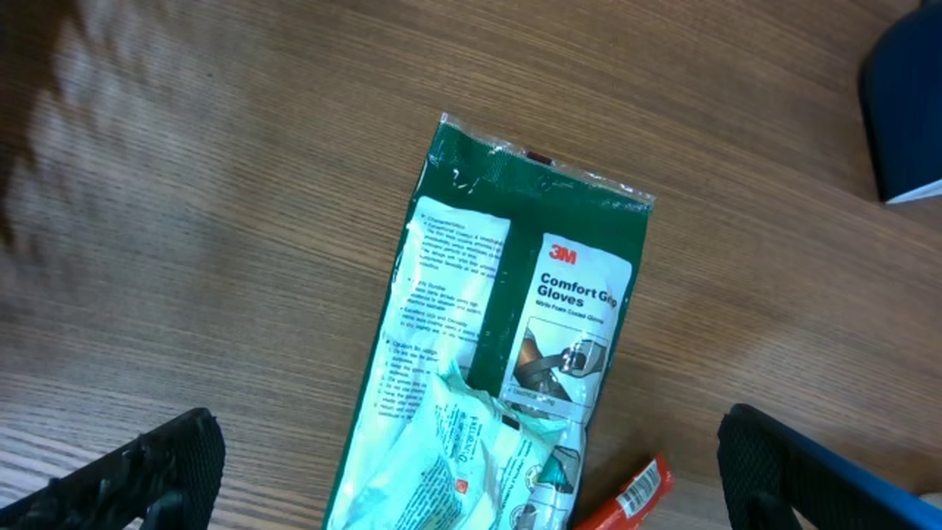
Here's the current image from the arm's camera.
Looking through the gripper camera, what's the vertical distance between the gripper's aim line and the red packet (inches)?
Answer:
down 6.0 inches
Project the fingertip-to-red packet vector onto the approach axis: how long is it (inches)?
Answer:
4.3 inches
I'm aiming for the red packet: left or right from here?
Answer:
right
